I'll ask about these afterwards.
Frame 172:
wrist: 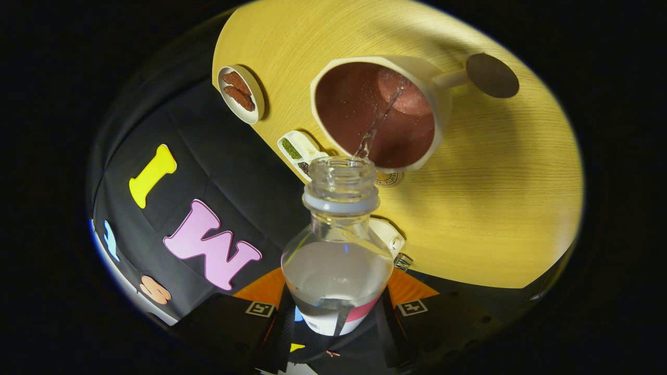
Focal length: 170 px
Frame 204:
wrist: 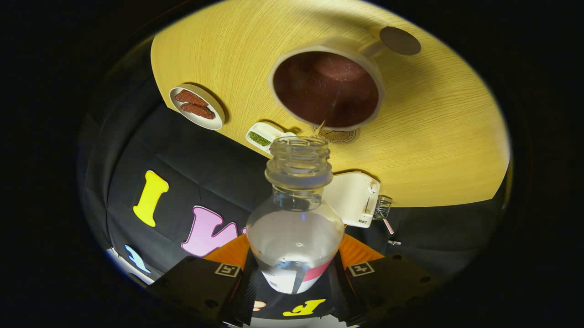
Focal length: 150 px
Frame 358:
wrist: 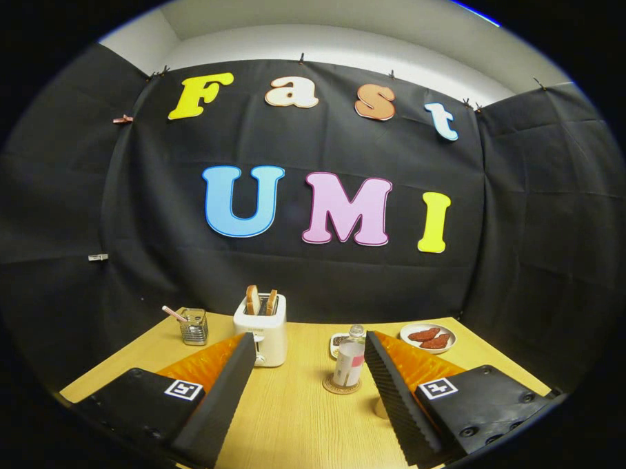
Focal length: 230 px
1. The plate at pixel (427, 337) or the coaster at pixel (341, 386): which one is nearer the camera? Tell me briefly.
The coaster sits closer.
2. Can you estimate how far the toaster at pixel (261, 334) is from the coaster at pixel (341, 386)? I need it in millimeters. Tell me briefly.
They're about 227 millimetres apart.
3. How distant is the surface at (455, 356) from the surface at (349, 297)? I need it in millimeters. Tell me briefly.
About 489 millimetres apart.
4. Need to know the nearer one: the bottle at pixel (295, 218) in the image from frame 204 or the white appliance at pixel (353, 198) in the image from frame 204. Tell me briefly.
The bottle sits closer.
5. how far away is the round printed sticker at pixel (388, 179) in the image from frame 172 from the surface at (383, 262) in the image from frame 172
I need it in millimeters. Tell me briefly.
It comes to 213 millimetres.
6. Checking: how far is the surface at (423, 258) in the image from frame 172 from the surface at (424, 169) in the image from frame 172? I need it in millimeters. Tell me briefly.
About 412 millimetres apart.
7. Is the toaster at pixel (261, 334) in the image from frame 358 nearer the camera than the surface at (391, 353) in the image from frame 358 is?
No
